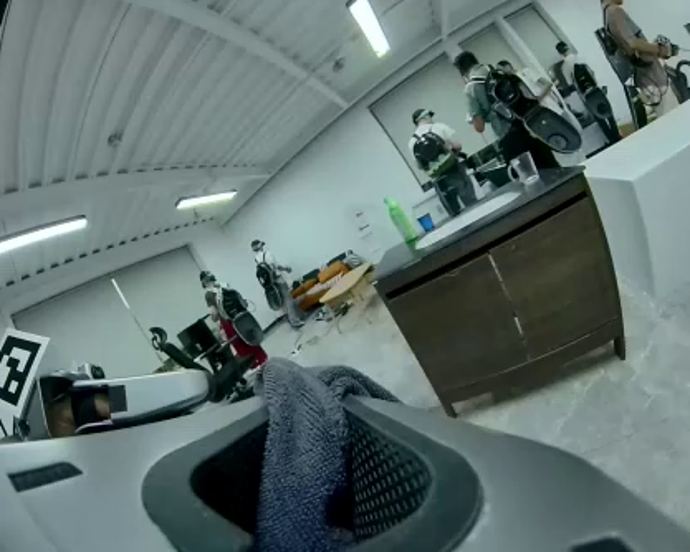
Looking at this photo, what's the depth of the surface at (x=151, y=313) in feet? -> 11.7 ft
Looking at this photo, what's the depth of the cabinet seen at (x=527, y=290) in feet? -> 2.5 ft
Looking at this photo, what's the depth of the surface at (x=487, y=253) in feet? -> 2.5 ft
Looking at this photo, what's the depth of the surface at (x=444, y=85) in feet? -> 10.9 ft
